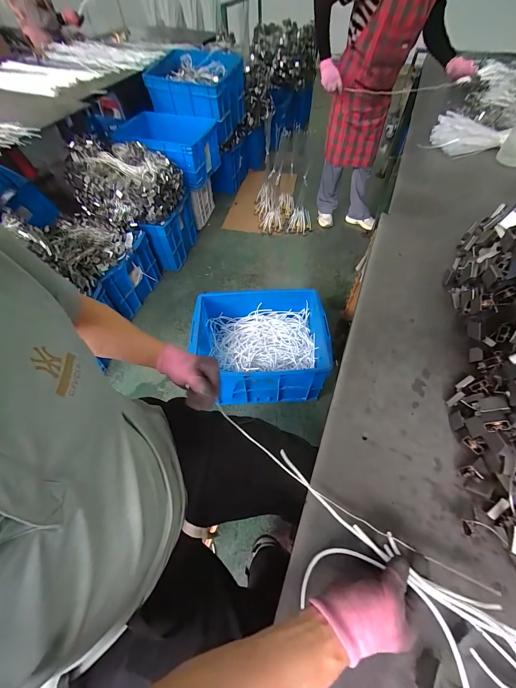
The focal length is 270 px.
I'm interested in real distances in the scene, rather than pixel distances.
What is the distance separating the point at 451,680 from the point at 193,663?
11.82 inches

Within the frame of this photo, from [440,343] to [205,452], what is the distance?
0.52 meters

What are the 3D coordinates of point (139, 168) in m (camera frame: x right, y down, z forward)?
(-0.597, -0.887, 1.376)

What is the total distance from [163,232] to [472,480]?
1.61 meters

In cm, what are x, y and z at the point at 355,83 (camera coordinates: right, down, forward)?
(46.8, -125.9, 131.2)

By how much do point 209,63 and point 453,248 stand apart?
2001 mm

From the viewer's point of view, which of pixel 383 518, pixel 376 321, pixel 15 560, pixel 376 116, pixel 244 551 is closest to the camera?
pixel 15 560

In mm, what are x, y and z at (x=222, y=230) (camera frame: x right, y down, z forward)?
(-256, -825, 1979)

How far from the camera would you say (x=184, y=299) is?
1.64 metres

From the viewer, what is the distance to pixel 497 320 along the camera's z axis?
447 mm

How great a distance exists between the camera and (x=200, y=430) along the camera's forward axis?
1.713 ft

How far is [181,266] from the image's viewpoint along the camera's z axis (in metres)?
1.76

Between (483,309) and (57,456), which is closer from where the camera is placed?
(57,456)

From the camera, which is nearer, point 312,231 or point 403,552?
point 403,552

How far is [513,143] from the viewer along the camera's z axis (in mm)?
891

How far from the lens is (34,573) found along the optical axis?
18.1 cm

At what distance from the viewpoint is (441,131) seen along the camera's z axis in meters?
0.97

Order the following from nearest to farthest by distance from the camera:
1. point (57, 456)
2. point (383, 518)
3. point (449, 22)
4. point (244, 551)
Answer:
point (57, 456) → point (383, 518) → point (244, 551) → point (449, 22)

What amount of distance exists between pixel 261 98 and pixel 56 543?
8.398ft

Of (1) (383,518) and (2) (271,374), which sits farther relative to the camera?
(2) (271,374)

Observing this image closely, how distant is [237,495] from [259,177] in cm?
232.7

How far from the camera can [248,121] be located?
2202 mm

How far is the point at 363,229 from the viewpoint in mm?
1943
